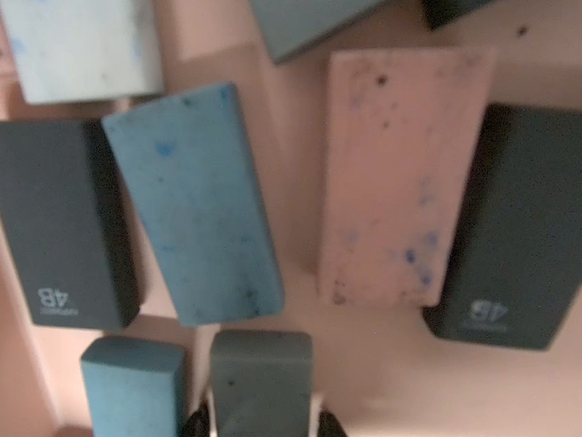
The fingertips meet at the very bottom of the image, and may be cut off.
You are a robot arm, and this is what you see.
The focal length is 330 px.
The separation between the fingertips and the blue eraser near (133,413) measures 38 mm.
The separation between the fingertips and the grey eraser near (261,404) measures 19 mm.
